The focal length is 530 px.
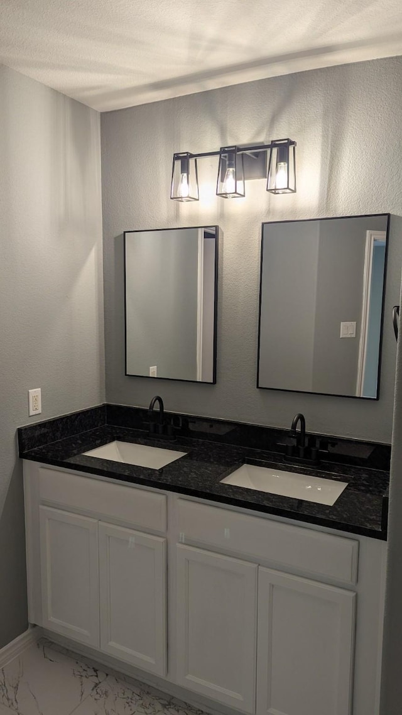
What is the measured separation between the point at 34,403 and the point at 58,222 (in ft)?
2.75

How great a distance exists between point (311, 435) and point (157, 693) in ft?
3.99

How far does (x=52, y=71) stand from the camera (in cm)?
220

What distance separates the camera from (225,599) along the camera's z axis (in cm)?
189

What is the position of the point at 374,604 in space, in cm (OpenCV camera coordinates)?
(53, 75, 162)

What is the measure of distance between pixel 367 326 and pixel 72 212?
146cm

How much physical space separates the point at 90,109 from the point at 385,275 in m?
1.63

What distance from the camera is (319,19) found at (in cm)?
177

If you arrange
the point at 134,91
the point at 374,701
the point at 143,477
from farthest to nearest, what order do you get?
the point at 134,91 > the point at 143,477 > the point at 374,701

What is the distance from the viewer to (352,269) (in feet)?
6.94

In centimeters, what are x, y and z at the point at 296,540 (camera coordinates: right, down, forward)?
(31, 59, 173)

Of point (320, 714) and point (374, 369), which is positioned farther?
point (374, 369)

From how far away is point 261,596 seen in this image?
1814 mm

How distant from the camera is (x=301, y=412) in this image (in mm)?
2289

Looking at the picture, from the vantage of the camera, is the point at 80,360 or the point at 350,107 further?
the point at 80,360

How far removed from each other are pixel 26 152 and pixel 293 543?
6.20 ft

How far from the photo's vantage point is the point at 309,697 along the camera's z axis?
1770 millimetres

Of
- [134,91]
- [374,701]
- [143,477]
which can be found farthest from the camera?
[134,91]

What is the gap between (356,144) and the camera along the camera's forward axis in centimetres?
207

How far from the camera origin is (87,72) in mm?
2203

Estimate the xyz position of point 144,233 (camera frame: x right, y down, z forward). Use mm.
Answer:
(-273, -602, 2588)

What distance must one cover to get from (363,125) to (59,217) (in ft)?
4.50

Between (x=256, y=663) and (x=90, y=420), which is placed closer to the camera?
(x=256, y=663)
